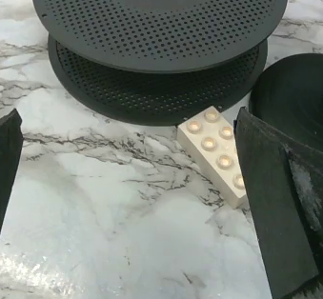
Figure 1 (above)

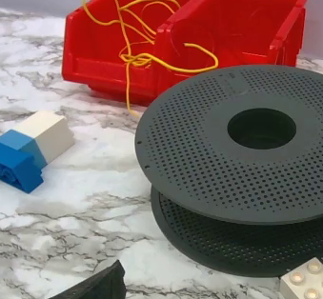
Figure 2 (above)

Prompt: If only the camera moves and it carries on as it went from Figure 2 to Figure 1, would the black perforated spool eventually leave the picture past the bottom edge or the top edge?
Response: the top edge

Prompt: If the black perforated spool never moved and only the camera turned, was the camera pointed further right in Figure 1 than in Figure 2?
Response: yes

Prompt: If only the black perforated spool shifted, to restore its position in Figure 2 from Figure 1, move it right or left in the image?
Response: right

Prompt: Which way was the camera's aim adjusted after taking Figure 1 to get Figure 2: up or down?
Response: up

